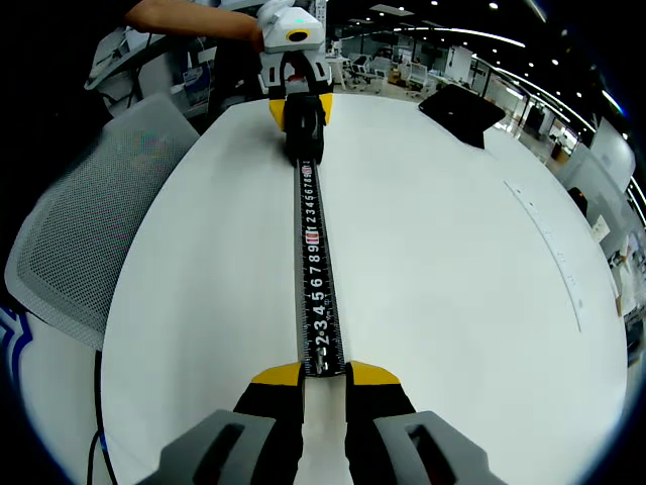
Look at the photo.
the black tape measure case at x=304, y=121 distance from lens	20.8 cm
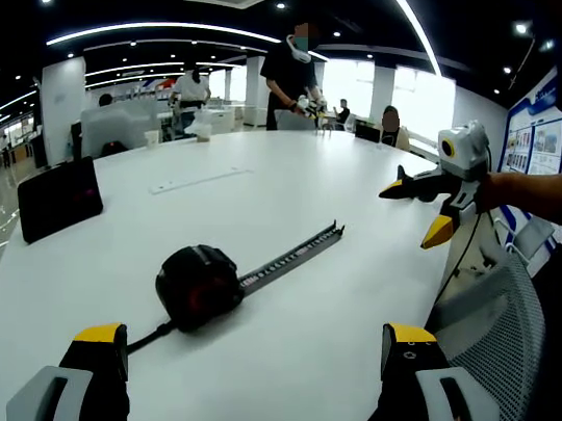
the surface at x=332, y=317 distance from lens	24.8 cm
